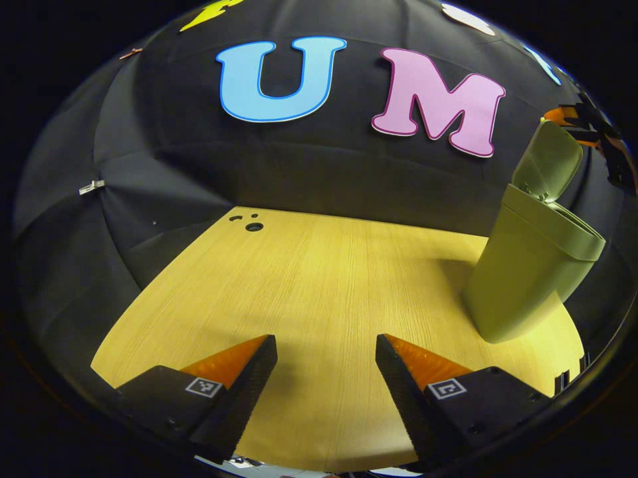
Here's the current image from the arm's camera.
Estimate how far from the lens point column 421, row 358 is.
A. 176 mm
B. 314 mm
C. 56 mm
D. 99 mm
D
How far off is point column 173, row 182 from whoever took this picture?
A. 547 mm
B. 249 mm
A
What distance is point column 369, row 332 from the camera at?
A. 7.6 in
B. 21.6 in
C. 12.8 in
C
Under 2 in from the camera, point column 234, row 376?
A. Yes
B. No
B
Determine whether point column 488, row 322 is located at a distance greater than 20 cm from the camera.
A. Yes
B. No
A
